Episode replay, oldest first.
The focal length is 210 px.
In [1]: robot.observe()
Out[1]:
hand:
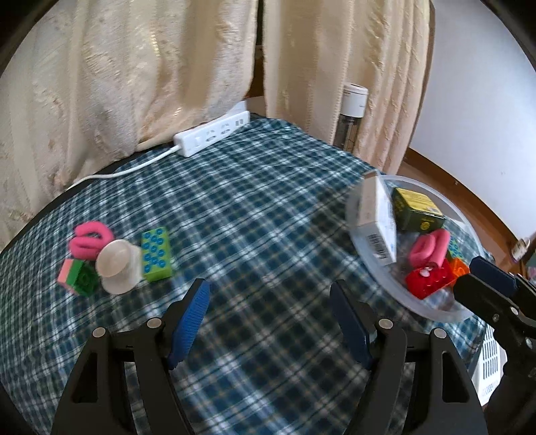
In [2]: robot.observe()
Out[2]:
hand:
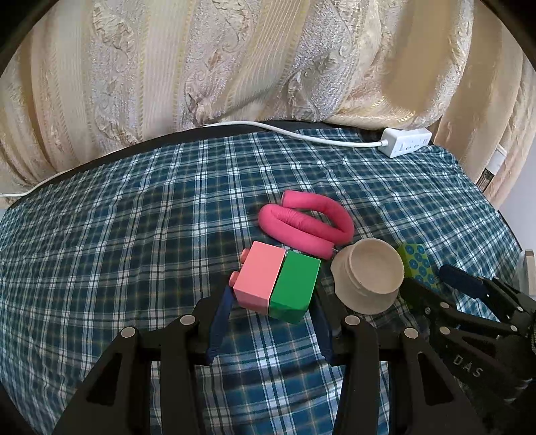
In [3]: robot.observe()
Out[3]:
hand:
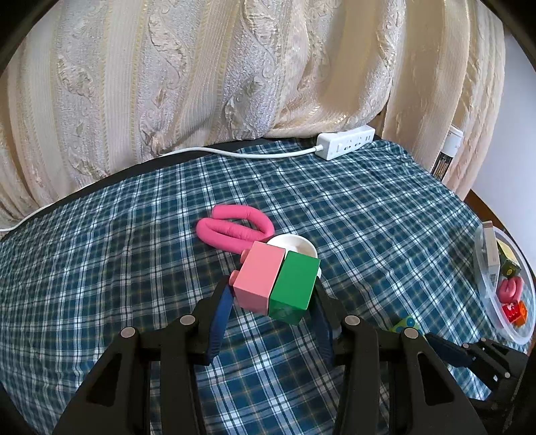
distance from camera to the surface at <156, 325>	15.1cm
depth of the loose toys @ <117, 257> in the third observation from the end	17.5cm
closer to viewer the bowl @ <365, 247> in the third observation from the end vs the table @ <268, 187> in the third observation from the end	the bowl
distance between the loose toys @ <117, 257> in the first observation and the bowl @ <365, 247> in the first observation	25.1cm
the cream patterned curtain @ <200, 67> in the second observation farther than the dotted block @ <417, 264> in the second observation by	7.2cm
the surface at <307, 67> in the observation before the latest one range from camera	21.3cm
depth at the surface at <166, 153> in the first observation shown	32.1cm
